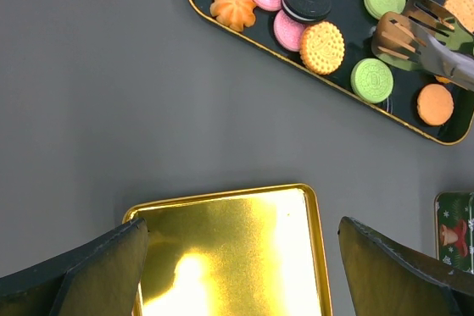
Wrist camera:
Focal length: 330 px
Q: Tell me the sideways distance I'd have to cover to line up with the shallow gold tin at x=232, y=309.
A: Left by 0.3 inches.
Q: How far away from the viewer does the black cookie at x=306, y=2 sit?
A: 6.4 inches
B: 3.5 inches
C: 11.5 inches
D: 2.0 inches
A: C: 11.5 inches
Q: side-to-side offset of the black cookie at x=306, y=2 from fingertips
A: right by 2.2 inches
B: left by 2.2 inches
A: A: right by 2.2 inches
Q: With 1.6 inches more along my pointing direction, would I still be short of the shallow gold tin at x=232, y=309?
A: No
B: Yes
A: A: No
